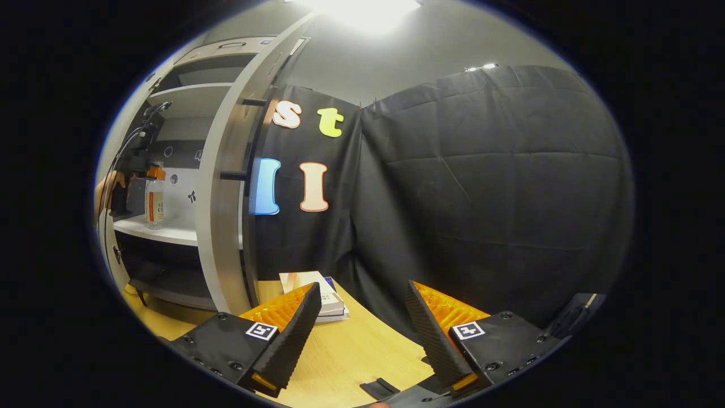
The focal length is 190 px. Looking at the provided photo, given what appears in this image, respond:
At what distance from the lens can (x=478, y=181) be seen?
0.612 m

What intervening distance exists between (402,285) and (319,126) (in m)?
1.167

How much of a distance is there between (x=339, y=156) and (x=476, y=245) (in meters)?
0.963

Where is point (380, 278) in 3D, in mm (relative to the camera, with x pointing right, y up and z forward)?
(111, -469, 931)

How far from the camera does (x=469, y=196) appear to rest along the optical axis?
641mm

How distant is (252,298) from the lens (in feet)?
1.085

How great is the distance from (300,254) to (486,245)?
0.915 m

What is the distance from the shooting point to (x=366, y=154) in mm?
1104

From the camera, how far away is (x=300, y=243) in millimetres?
899

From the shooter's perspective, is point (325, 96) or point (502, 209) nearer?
point (502, 209)

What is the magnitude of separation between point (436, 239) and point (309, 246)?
2.203 feet

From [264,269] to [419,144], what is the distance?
108.1 centimetres

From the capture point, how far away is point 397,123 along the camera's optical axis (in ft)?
3.081

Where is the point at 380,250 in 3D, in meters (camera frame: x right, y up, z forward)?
(0.109, -0.279, 0.956)

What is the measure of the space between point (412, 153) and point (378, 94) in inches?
32.37

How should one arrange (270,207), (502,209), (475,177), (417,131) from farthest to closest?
(417,131) > (270,207) > (475,177) > (502,209)

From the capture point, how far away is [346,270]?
1044mm

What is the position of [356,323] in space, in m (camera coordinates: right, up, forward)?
(-0.018, -0.484, 0.510)

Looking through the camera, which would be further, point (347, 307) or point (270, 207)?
point (270, 207)

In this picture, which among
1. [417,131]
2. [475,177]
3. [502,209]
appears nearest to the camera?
[502,209]

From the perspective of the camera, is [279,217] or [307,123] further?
[307,123]

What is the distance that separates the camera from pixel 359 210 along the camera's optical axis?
1.075 meters

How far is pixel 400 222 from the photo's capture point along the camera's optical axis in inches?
35.21
